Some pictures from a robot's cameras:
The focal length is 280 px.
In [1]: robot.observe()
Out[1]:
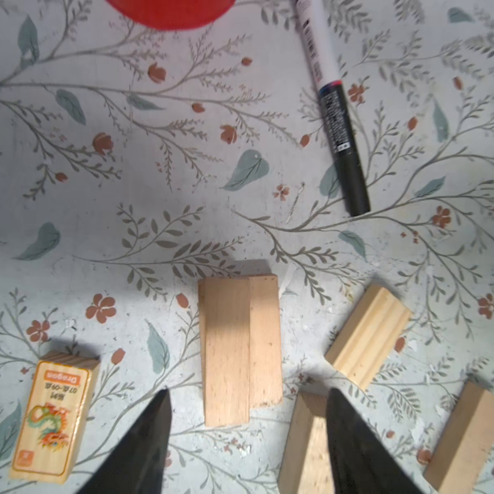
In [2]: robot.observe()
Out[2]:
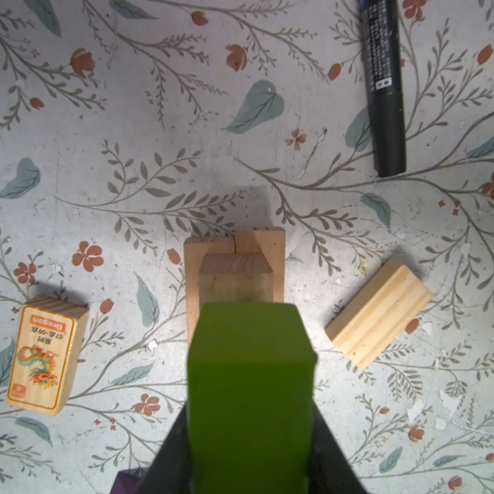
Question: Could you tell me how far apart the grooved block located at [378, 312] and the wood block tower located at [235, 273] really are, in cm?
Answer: around 10.2 cm

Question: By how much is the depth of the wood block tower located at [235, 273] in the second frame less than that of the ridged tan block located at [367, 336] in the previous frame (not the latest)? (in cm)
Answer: 7.5 cm

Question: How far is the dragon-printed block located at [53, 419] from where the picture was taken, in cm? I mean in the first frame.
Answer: around 15.2 cm

